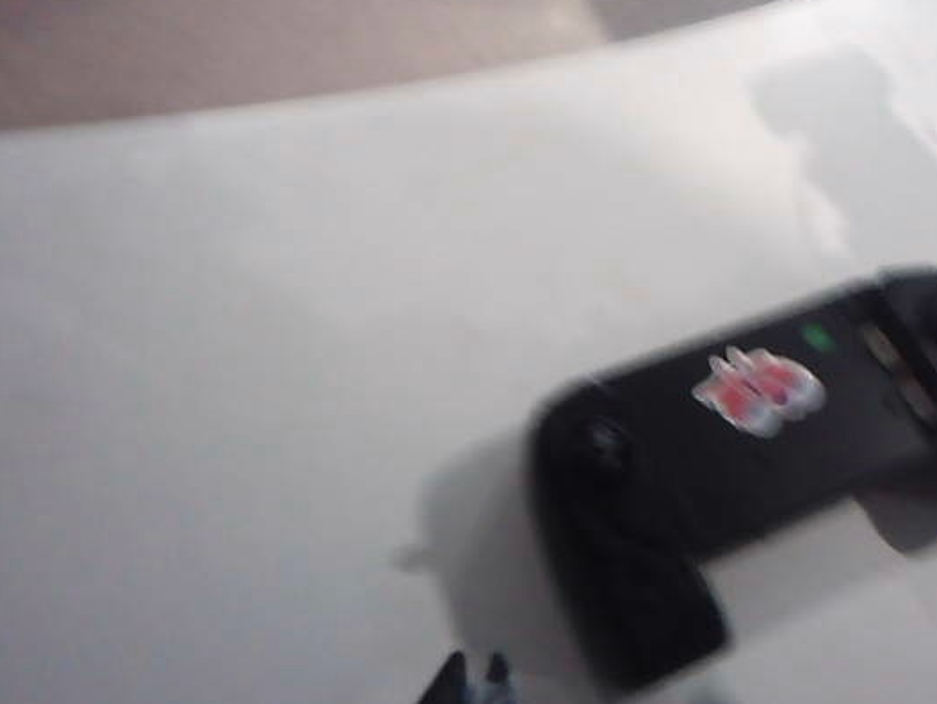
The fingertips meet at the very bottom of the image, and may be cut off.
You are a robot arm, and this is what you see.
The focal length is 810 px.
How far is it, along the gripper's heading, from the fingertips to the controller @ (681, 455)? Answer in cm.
18.8
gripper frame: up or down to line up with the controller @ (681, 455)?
down
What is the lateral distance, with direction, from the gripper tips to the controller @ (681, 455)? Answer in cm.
right by 5.7
